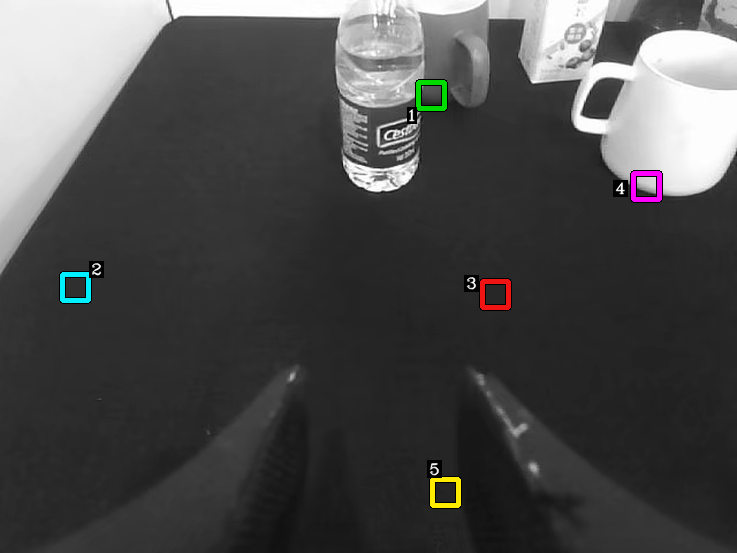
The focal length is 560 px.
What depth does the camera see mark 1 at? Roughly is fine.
It's 0.49 meters away.
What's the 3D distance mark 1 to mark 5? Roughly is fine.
Estimated: 0.34 meters.
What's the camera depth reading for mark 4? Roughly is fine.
Close to 0.41 meters.
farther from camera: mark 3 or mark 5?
Probably mark 3.
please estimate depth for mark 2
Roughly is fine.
About 0.36 meters.
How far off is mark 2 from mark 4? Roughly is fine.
Around 0.40 meters, point to point.
